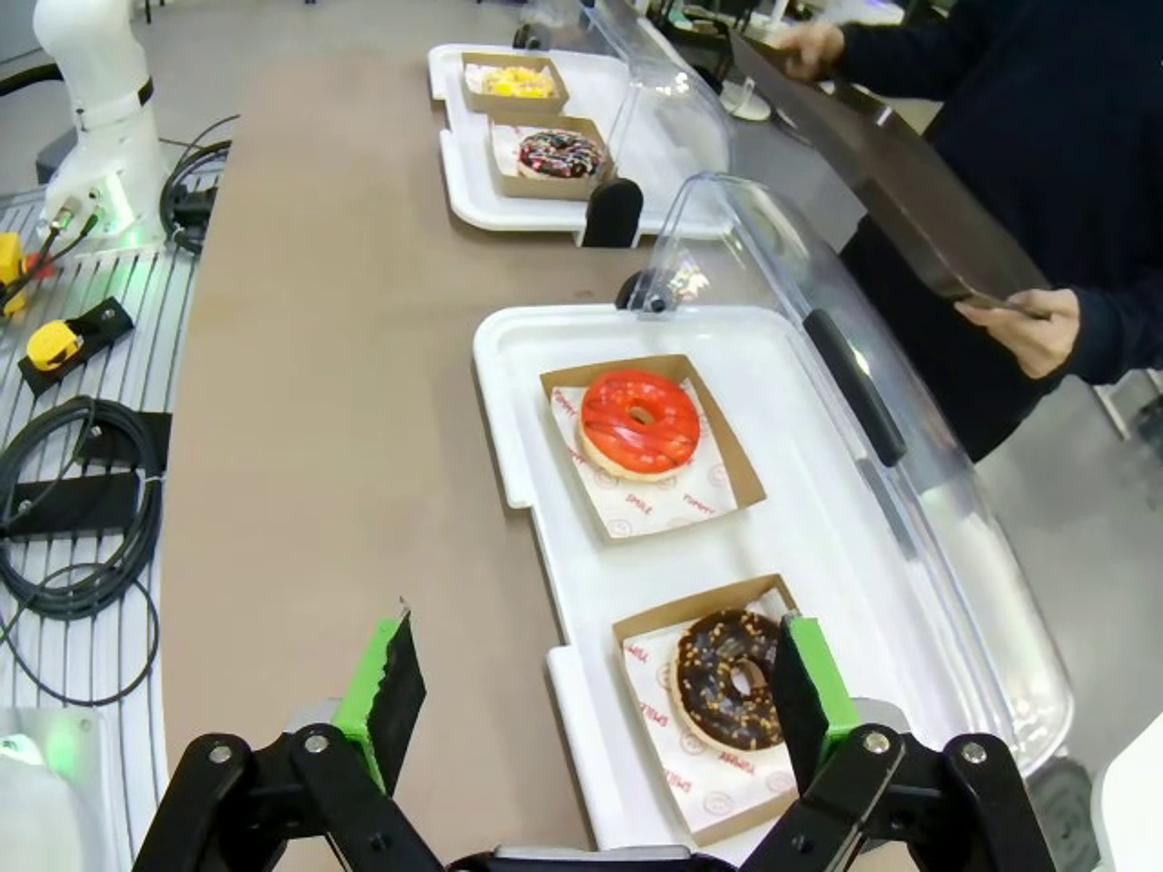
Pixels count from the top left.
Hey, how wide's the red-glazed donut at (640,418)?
9.0 cm.
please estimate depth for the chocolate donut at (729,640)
39.2 cm.
